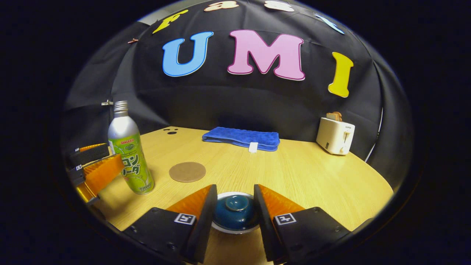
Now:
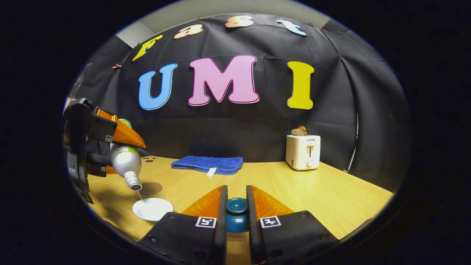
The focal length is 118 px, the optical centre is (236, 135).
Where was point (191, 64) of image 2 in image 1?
[232, 33]
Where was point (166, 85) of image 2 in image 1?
[200, 52]
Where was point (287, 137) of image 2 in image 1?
[322, 119]
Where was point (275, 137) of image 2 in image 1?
[310, 117]
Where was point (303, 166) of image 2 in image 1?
[337, 151]
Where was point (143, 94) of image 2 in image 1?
[168, 61]
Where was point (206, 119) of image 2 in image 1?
[246, 90]
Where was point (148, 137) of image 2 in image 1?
[171, 106]
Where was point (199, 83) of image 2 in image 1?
[242, 52]
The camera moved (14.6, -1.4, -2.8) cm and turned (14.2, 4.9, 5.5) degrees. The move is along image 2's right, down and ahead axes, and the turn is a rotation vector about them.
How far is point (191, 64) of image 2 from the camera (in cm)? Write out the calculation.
Same point in image 1: (232, 33)
Lens distortion: too large to triangulate
Depth ≈ 53.3 cm
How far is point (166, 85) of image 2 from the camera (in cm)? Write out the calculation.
Same point in image 1: (200, 52)
Lens distortion: too large to triangulate
Depth ≈ 56.0 cm
